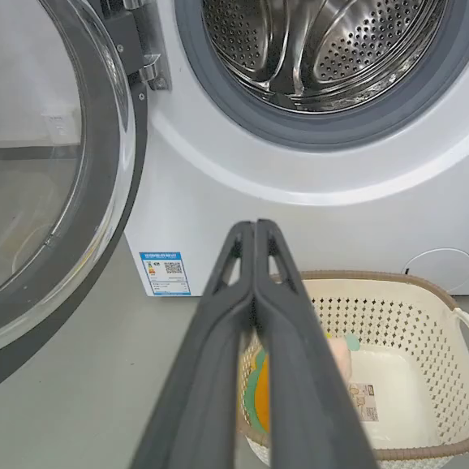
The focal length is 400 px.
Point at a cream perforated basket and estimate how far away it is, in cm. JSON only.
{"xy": [393, 309], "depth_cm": 58.8}
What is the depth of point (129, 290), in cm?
77.4
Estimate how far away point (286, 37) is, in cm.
79.4
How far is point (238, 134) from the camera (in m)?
0.522
